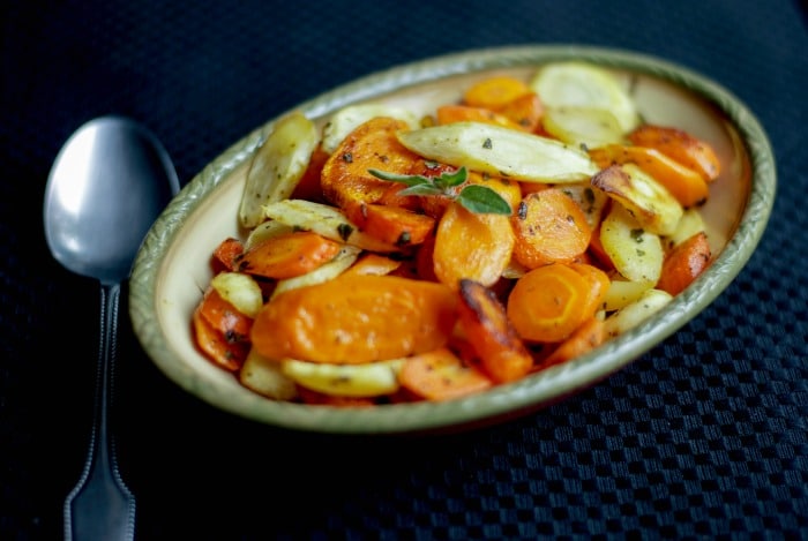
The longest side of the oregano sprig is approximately 5.1 cm.
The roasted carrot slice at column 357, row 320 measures 2.9 cm across.
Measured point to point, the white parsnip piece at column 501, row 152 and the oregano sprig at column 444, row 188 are 3.3 cm apart.
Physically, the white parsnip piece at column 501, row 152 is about 7.6 cm in length.
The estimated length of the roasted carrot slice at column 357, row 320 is 6.8 cm.
